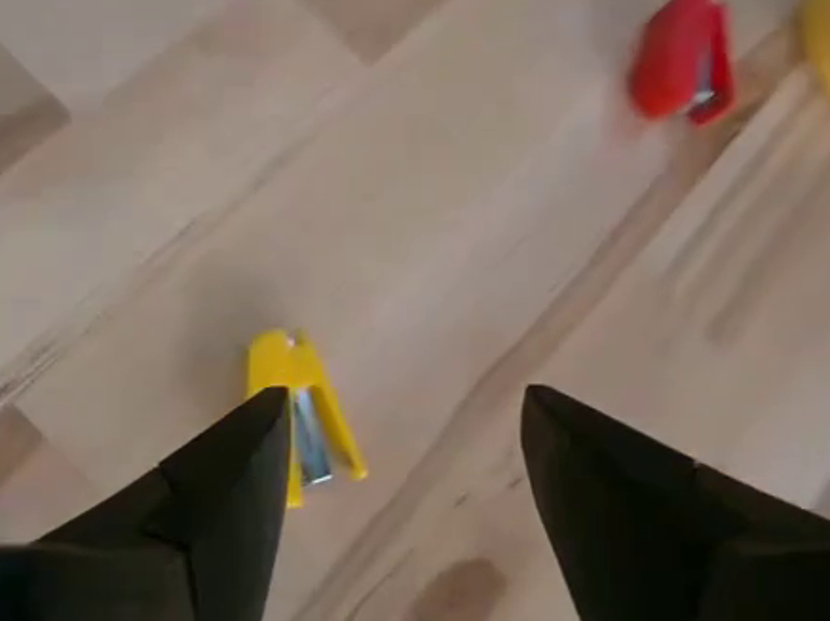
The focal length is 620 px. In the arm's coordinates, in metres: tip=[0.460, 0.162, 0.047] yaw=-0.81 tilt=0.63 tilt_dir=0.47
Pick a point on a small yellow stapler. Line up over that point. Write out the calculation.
Small yellow stapler: at (283, 359)
Spot straight below the gripper: (359, 423)
Error right in the picture ≈ -0.020 m
Error up in the picture ≈ 0.014 m
Picture right, in the arm's axes = (cos(yaw), sin(yaw)) = (cos(-0.81), sin(-0.81)) = (0.689, -0.724)
Picture up, in the arm's axes = (-sin(yaw), cos(yaw)) = (0.724, 0.689)
Move = error right × picture right + error up × picture up = -0.020 × (0.689, -0.724) + 0.014 × (0.724, 0.689) = (-0.004, 0.024) m
New position = tip + move = (0.460, 0.162) + (-0.004, 0.024) = (0.456, 0.186) m
Distance to move = √((-0.004)² + 0.024²) = 0.024 m
Lined up already (within 0.02 m)? 0.024 ≥ 0.02, so no
